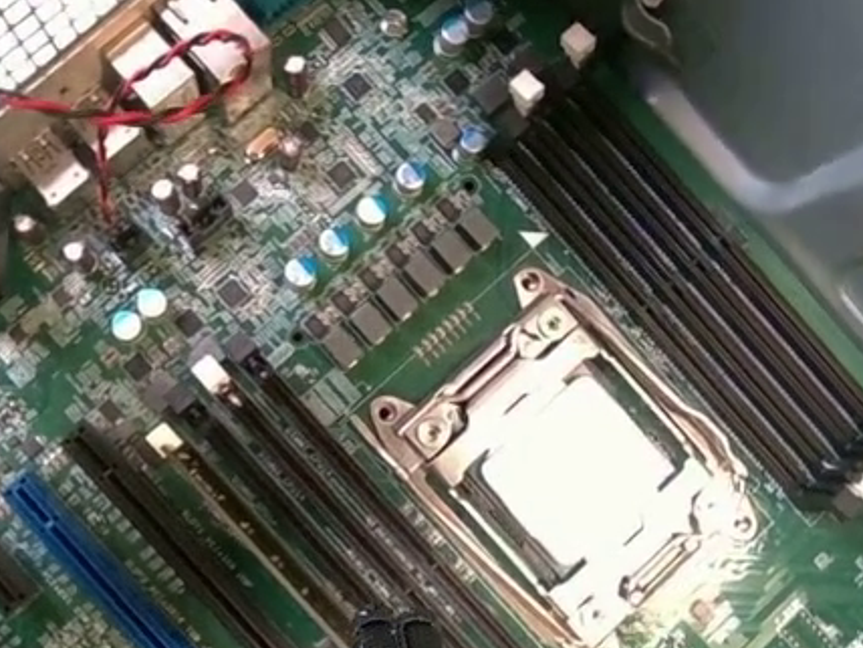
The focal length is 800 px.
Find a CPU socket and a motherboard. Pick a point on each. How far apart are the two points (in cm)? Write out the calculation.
CPU socket: at (581, 483), depth ≈ 22.1 cm
Motherboard: at (281, 408), depth ≈ 22.2 cm
Offset in the image plane ≈ 8.6 cm
Depth offset = 22.2 − 22.1 = 0.1 cm
Straight-line distance = √(offset in the image plane² + depth offset²) = √(8.6² + 0.1²) = 8.6 cm
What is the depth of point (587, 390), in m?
0.22
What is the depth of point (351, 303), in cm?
22.5
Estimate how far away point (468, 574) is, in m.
0.23
